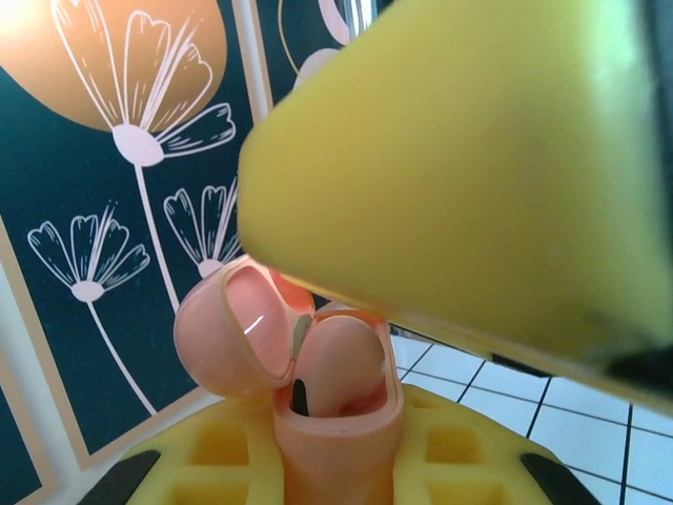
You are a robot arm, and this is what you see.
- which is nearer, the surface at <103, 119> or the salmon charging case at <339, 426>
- It's the salmon charging case at <339, 426>.
